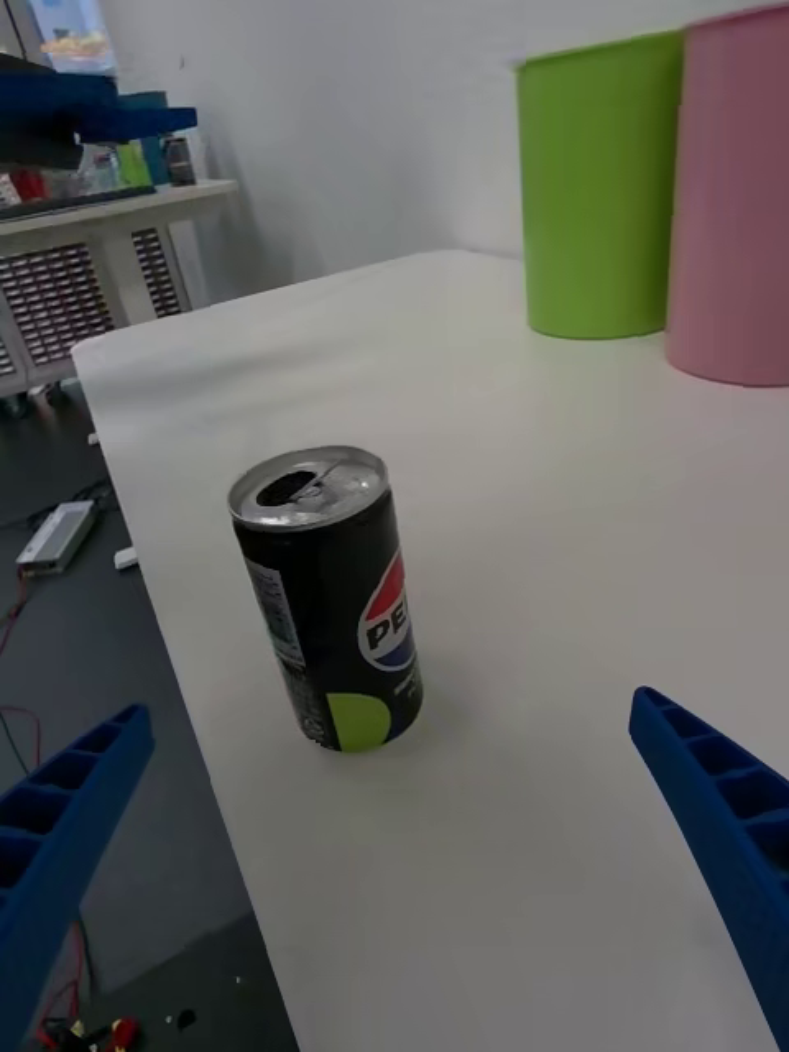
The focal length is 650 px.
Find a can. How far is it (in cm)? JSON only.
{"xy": [327, 600], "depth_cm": 20.1}
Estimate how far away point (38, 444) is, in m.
2.813
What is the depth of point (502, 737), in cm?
23.8
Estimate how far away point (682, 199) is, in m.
0.454
